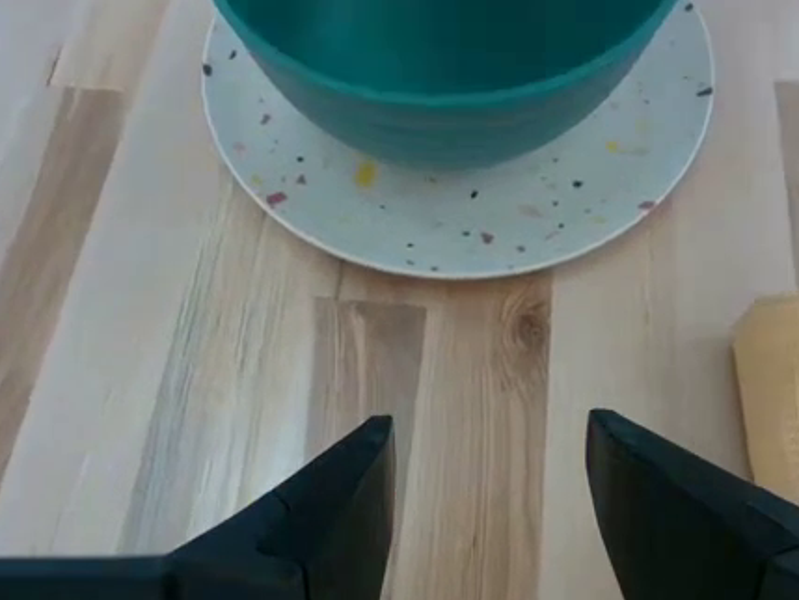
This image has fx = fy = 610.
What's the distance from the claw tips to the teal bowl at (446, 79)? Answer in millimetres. It's 176 mm.
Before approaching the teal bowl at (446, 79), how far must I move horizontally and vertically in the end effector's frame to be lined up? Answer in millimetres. The gripper should go 5 mm to the left and 69 mm up.
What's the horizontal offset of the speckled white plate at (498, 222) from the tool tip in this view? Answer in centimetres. That's 1.4 cm to the right.
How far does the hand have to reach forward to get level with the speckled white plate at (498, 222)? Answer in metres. 0.125 m.
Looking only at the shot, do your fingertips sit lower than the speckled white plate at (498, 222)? Yes.
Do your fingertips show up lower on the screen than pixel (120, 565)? No.
